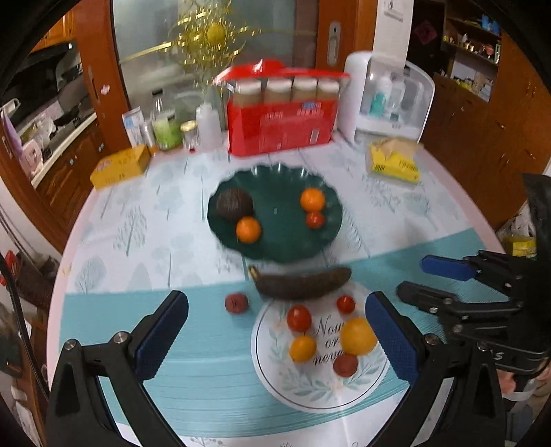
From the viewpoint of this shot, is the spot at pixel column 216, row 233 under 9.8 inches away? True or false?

false

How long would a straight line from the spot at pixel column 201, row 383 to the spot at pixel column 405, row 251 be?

About 15.7 inches.

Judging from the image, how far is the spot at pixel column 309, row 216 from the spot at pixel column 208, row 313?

Around 8.8 inches.

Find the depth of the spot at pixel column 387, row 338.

3.0 inches or so.

